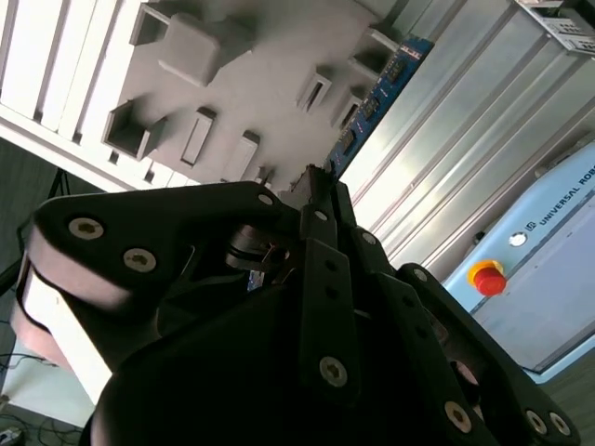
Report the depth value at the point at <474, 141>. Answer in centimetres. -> 35.6 cm
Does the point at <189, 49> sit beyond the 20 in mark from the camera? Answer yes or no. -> No
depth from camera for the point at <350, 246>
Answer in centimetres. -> 12.6 cm
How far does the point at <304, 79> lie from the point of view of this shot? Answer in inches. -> 13.0 in
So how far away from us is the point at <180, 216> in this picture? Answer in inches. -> 3.6 in
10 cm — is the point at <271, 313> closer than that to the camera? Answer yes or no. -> Yes
